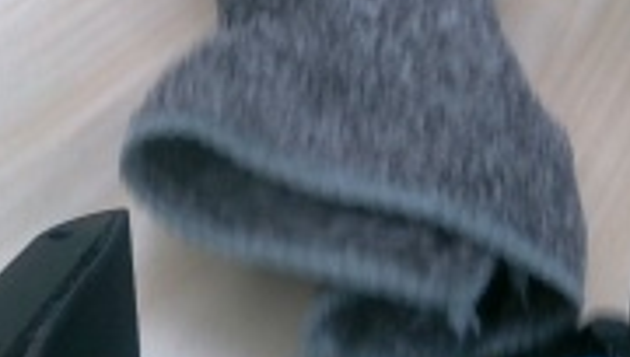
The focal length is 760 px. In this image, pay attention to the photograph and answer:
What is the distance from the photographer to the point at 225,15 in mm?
197

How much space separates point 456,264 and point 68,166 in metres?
0.10

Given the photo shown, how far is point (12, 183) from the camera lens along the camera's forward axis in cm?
18.7

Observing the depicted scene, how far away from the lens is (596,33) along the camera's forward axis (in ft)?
0.80

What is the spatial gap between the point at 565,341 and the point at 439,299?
0.03 meters

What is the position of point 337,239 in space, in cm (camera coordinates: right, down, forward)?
(0.4, 1.2, 14.9)

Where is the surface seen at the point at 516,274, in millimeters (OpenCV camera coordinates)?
(42, 20, 160)

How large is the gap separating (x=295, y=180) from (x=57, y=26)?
0.343 feet

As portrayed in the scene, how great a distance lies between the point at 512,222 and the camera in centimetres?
14.6

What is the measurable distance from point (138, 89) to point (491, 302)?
10.9 cm

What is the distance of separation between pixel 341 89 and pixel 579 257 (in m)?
0.06

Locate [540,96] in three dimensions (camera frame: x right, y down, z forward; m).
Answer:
(0.067, -0.024, 0.226)

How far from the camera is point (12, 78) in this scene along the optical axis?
0.663ft

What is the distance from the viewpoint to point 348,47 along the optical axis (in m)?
0.16

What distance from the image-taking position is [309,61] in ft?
0.53

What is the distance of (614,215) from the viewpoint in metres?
0.21

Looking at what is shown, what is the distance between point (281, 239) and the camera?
0.15 m
